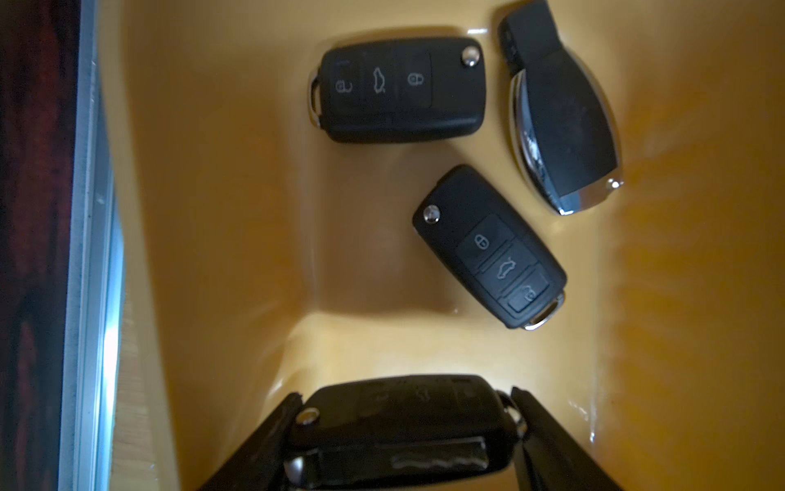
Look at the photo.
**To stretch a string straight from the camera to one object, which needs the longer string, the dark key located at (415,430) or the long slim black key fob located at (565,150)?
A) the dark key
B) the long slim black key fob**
B) the long slim black key fob

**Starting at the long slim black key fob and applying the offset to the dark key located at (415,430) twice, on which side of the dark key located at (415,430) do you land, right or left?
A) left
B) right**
A) left

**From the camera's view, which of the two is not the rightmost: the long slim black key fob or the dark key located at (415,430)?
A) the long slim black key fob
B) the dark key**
B) the dark key

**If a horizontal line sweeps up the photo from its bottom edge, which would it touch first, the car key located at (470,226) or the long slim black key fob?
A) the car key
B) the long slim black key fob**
A) the car key

